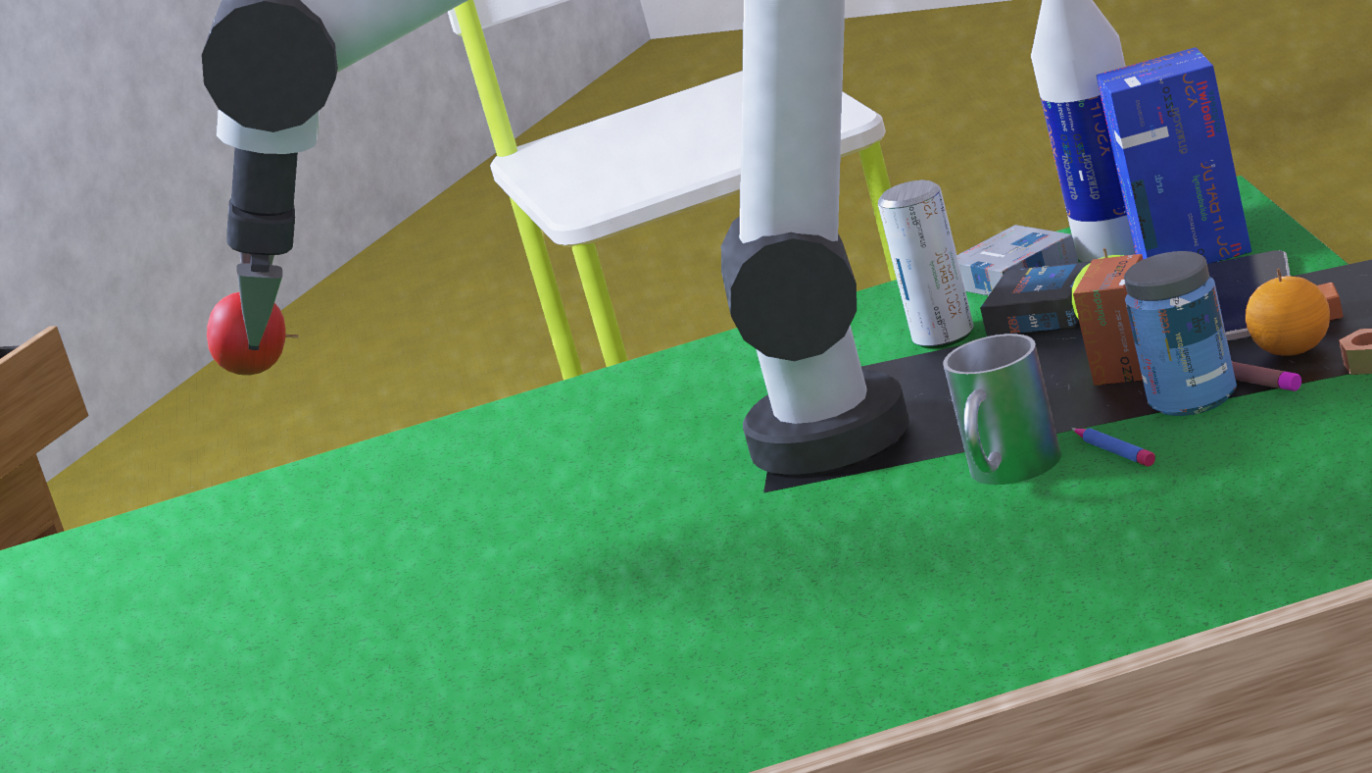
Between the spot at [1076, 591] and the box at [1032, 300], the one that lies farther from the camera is the box at [1032, 300].
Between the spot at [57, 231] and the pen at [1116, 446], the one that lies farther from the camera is the spot at [57, 231].
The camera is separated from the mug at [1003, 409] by 7.6 feet.
